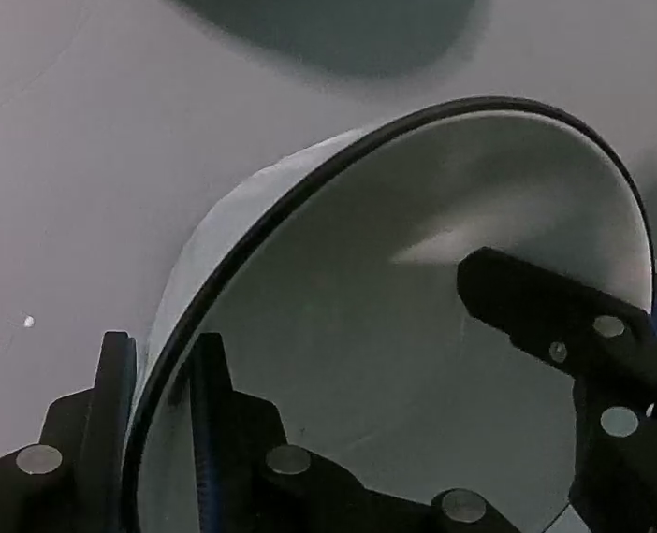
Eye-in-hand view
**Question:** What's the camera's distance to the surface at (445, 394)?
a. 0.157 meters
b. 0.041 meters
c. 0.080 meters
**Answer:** a

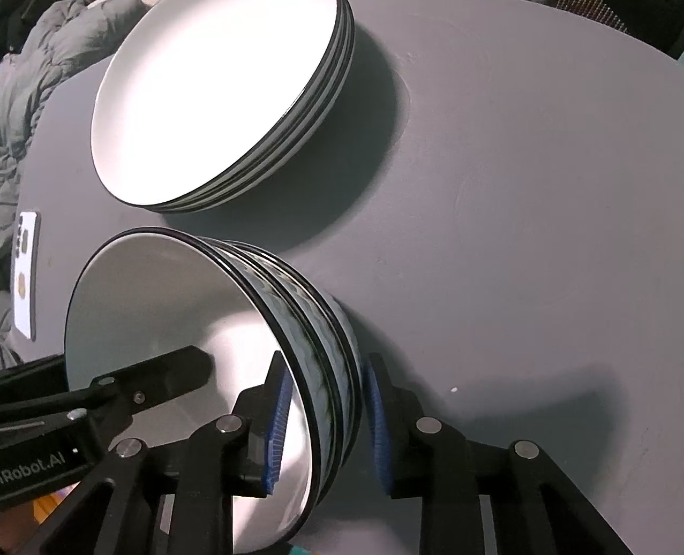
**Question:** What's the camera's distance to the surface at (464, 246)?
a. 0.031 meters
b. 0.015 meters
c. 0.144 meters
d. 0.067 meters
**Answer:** c

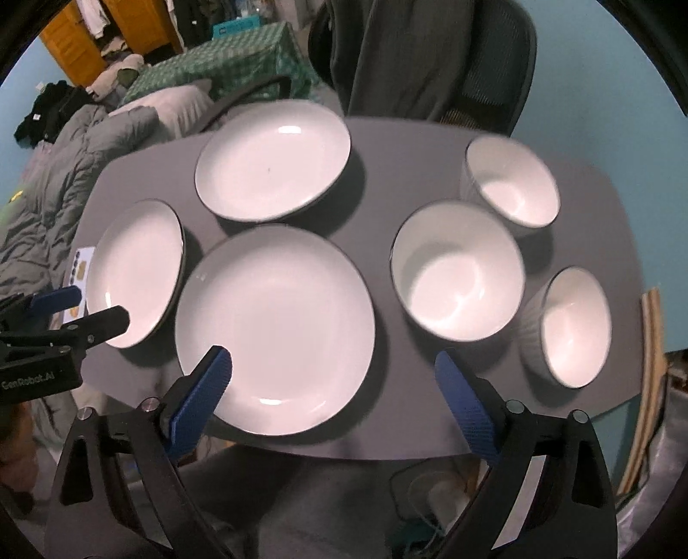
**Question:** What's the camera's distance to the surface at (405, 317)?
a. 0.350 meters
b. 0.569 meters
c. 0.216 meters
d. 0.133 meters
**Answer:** c

